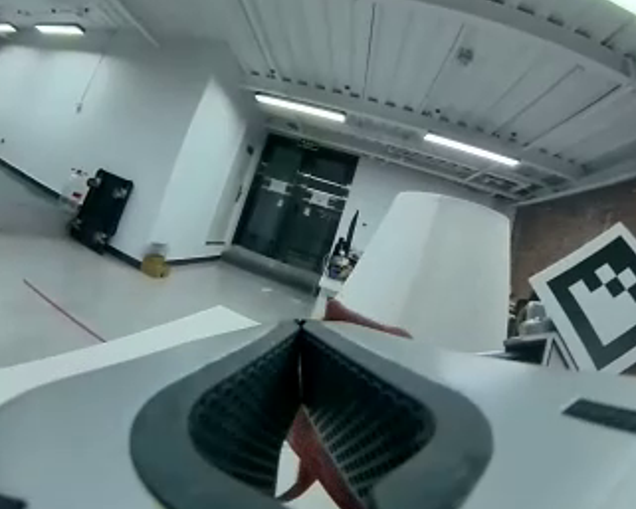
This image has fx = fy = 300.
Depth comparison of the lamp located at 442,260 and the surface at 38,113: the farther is the surface at 38,113.
